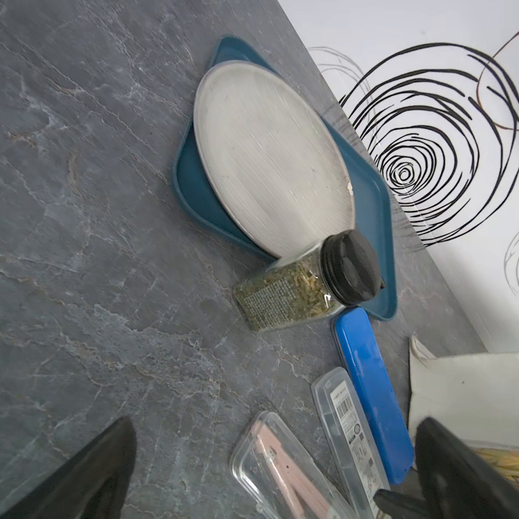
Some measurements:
<question>How far is the case seen at (282, 466) from where the fingertips are? Reply in plain English.</question>
<answer>The Euclidean distance from the gripper fingertips to the case seen at (282, 466) is 14.6 centimeters.</answer>
